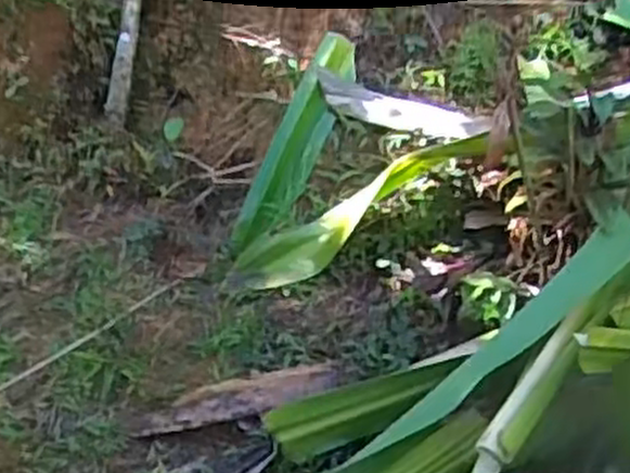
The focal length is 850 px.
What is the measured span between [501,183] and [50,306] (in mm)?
892

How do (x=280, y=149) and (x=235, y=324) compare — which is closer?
(x=235, y=324)

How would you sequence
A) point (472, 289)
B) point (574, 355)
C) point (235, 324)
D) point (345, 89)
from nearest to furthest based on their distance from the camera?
point (574, 355)
point (472, 289)
point (235, 324)
point (345, 89)

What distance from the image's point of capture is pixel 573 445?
1.146m

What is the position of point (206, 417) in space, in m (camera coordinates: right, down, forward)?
(-0.178, 0.296, 1.395)

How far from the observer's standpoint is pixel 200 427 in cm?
142.2

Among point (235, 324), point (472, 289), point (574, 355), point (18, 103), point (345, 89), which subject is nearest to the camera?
point (574, 355)

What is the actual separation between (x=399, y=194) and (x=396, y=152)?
0.082 m

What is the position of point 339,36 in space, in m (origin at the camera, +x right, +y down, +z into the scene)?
(0.051, -0.410, 1.756)

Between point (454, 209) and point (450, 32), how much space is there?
0.381 meters

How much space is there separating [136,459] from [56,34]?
113.8cm

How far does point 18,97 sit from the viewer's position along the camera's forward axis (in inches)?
80.64

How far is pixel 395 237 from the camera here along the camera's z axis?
1524mm

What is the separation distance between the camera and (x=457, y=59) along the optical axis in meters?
1.677

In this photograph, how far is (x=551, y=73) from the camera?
1685 millimetres

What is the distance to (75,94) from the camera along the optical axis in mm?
2091

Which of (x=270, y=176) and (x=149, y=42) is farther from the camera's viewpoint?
(x=149, y=42)

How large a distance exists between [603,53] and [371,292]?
26.24 inches

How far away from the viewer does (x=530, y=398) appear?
39.42 inches

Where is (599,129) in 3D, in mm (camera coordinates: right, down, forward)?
(395, -148, 1200)

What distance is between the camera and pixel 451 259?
4.759ft

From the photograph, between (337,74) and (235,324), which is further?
(337,74)

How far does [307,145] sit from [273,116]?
18.1 cm
